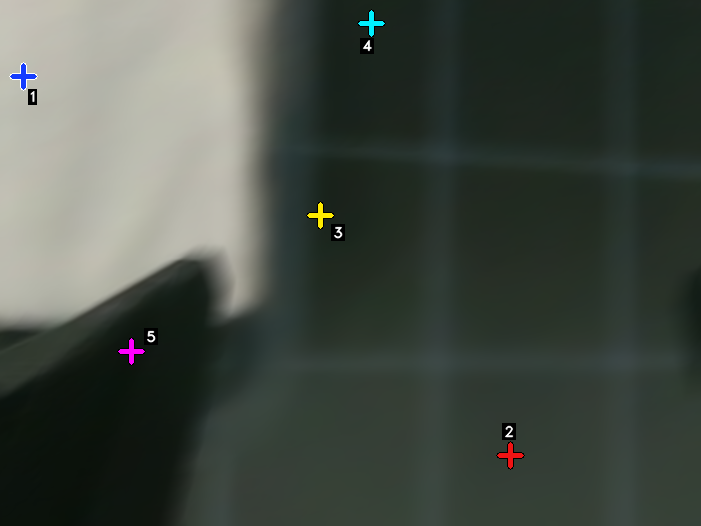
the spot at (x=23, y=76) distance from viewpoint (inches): 13.8
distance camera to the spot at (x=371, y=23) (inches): 16.3
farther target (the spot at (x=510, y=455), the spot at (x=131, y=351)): spot at (x=510, y=455)
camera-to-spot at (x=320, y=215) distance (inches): 16.2
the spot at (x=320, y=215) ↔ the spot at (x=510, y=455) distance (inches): 6.2
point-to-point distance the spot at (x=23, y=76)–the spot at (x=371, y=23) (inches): 6.6
